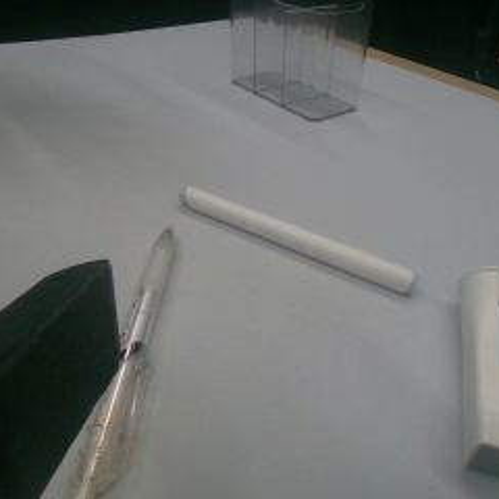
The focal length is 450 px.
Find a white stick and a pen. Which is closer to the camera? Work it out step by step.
White stick: pixel (360, 265), depth ≈ 22.8 cm
Pen: pixel (102, 454), depth ≈ 15.1 cm
Comparison: 15.1 < 22.8
Answer: pen
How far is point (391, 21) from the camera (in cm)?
155.9
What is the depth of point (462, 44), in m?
1.542
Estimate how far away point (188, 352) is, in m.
0.191
